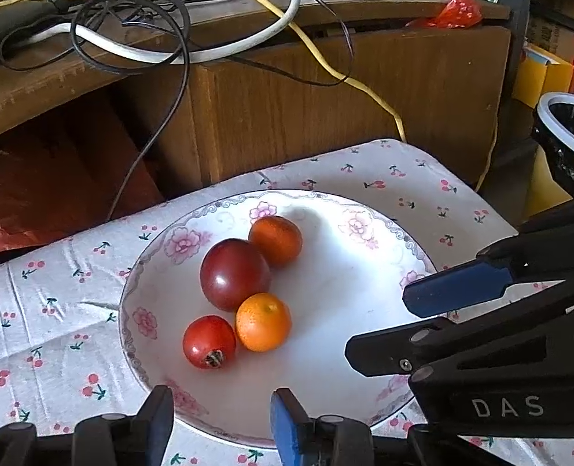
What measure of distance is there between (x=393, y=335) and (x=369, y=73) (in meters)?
0.29

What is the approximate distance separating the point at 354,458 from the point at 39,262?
272mm

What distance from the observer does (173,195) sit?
445 mm

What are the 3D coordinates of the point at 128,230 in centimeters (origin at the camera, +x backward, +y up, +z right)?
(-29.6, 0.3, -11.3)

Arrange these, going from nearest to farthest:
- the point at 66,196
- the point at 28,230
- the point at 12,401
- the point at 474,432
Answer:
the point at 474,432 → the point at 12,401 → the point at 28,230 → the point at 66,196

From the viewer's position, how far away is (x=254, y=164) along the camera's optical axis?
356mm

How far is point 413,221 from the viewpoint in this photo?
326 mm

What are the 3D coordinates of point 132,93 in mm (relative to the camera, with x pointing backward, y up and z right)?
(-452, 163, -168)

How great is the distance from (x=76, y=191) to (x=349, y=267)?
0.780ft

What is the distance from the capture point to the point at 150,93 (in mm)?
404

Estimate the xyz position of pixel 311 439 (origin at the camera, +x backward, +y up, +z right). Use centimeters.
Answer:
(-10.1, -5.2, 0.7)

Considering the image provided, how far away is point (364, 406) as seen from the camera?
0.648ft

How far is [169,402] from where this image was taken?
0.12 m

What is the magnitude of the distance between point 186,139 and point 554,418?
0.35m

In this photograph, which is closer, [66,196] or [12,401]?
[12,401]

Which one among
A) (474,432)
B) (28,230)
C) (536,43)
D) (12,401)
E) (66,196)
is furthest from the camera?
(536,43)

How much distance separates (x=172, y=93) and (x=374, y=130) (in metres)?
0.19

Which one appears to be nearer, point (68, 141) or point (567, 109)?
point (68, 141)

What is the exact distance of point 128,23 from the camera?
0.26 meters

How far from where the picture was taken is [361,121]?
399 millimetres

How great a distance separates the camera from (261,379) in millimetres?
218

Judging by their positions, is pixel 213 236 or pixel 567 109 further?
pixel 567 109

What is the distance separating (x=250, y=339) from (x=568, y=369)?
16.6 centimetres
